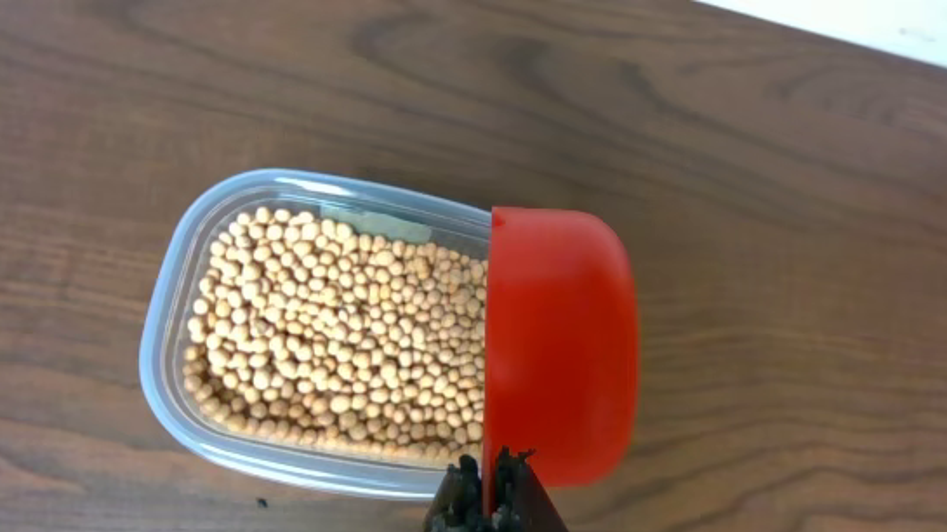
Along the camera's viewing axis, the red scoop at (560, 364) is 102 millimetres out.
The longest measurement of the red scoop at (560, 364) is around 55 millimetres.
